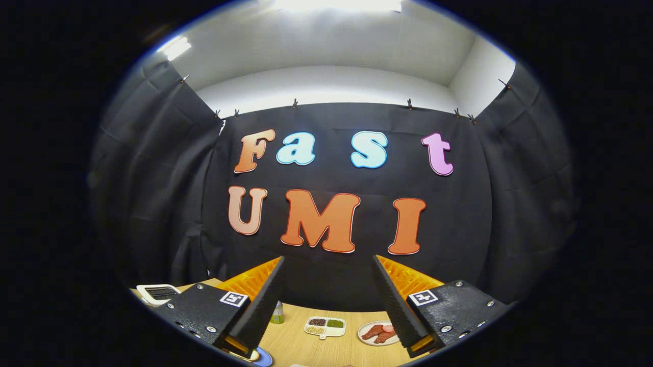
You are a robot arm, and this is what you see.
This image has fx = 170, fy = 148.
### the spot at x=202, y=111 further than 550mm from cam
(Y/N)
Y

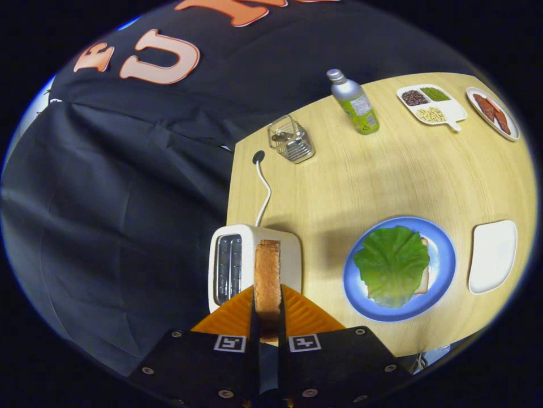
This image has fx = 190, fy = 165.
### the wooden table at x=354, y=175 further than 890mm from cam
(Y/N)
N

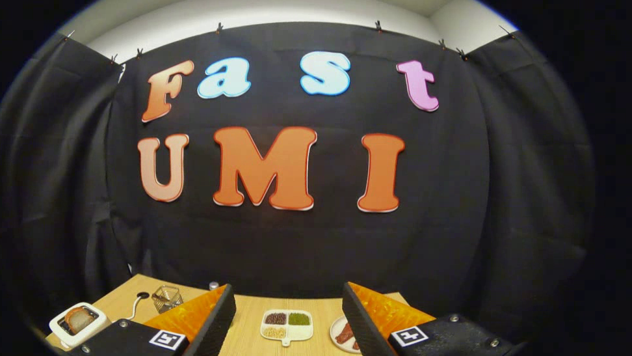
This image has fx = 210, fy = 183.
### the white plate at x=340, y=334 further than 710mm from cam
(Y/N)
N

